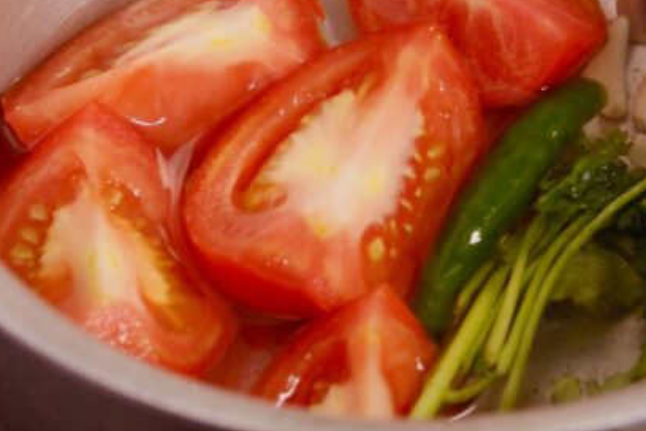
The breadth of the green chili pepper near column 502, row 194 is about 10 mm.
